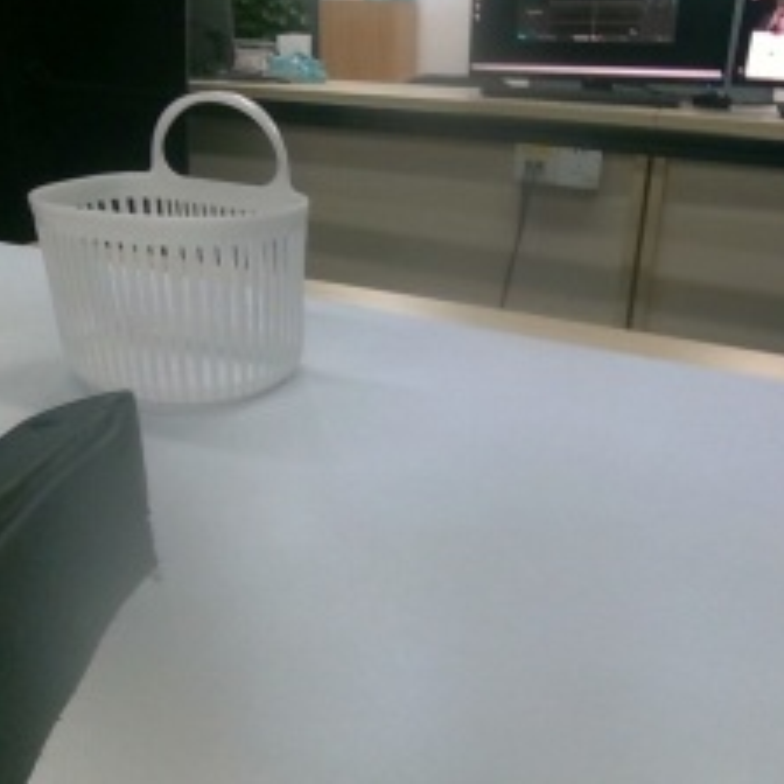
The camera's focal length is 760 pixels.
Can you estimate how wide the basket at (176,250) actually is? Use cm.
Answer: Around 12.5 centimeters, I'd say.
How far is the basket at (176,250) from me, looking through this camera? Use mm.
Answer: That's 334 millimeters.
